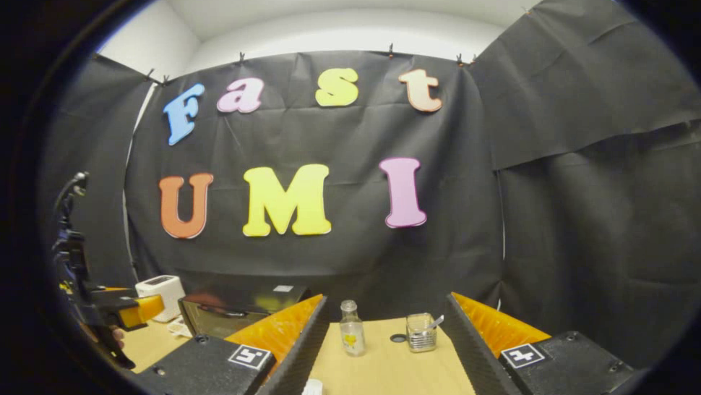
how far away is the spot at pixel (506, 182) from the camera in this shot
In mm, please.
Close to 787 millimetres.
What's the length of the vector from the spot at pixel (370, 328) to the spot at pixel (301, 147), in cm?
About 79.7 centimetres apart.
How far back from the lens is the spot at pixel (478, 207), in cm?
It's about 85.1 centimetres away.
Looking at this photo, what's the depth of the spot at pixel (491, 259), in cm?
It's roughly 81.4 centimetres from the lens.
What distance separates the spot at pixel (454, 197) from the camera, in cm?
The depth is 87.4 centimetres.
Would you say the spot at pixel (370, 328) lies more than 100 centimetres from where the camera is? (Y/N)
N
